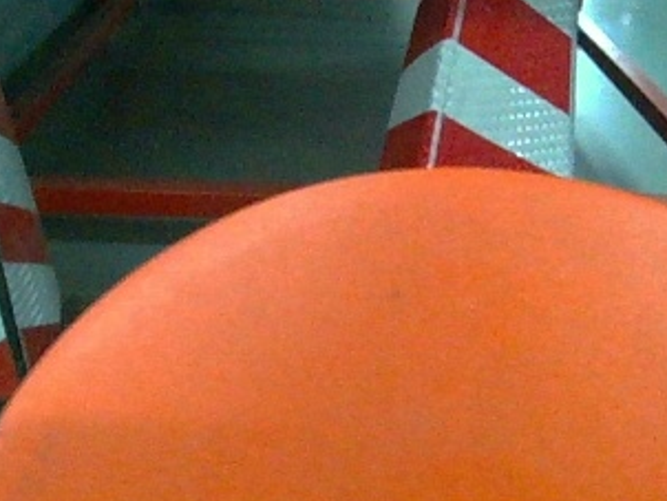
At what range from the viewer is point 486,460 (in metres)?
0.071

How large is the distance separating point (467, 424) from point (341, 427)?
0.034 ft

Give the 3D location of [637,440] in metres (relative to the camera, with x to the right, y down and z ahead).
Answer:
(0.025, 0.015, 0.072)

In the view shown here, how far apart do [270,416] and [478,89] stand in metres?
0.744

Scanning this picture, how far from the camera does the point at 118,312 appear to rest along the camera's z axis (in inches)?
3.43

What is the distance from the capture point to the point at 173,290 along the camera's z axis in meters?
0.087

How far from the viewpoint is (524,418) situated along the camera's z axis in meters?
0.073

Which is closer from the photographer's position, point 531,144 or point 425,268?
point 425,268

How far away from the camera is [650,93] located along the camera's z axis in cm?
165.9

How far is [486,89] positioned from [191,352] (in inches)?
29.22

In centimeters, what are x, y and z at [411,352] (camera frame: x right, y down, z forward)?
(0.7, 0.9, 7.8)

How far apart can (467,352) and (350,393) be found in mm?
11

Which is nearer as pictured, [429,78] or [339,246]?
[339,246]

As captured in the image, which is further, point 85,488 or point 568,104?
point 568,104

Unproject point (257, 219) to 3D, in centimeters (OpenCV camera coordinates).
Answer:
(-0.8, -0.3, 9.6)

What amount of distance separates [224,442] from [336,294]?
1.8cm

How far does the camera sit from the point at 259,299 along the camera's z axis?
3.33 inches

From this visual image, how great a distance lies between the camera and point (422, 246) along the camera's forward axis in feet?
0.290

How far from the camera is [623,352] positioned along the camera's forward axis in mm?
79

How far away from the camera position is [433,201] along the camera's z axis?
9.4cm

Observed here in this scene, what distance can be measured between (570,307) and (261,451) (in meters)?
0.031
